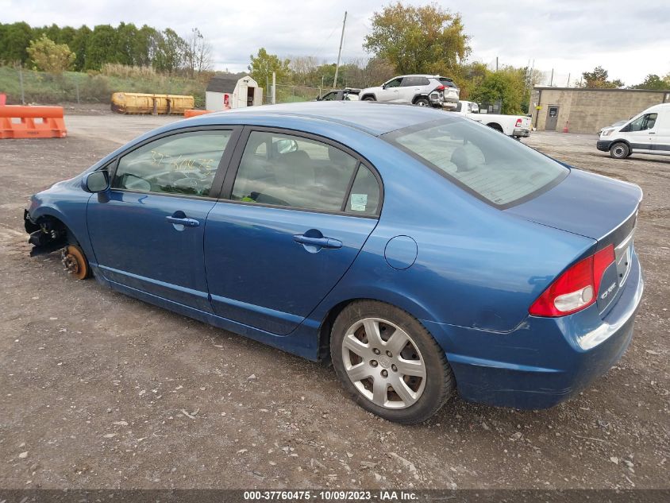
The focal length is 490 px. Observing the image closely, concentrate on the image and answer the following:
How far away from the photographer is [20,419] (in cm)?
260

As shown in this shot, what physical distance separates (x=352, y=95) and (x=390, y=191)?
26442mm

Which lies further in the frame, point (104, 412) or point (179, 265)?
point (179, 265)

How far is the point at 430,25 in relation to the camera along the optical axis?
4691cm

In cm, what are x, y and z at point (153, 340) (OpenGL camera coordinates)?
(-127, -62, -345)

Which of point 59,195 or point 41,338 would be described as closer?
point 41,338

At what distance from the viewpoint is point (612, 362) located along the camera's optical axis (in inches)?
92.4

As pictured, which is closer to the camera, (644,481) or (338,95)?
(644,481)

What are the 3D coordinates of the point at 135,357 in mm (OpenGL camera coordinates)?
(-1301, -693, -3218)

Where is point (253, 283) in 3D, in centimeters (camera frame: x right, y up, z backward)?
(-48, -19, -293)

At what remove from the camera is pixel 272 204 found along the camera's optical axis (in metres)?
2.87

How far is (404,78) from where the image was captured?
24.7 metres

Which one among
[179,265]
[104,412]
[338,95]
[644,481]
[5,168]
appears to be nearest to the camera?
[644,481]

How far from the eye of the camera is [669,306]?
4166 millimetres

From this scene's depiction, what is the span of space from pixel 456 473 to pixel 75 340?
8.69ft

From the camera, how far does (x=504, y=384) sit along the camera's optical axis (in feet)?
7.36

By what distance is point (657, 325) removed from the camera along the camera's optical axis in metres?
3.78

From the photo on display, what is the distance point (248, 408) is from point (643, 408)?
2213 mm

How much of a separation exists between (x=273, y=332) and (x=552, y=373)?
5.15ft

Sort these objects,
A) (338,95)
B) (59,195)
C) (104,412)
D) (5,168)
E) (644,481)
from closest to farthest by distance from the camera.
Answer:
(644,481), (104,412), (59,195), (5,168), (338,95)

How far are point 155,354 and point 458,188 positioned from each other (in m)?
2.22

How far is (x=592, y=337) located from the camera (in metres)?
2.16

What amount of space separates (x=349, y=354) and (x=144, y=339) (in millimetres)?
1610
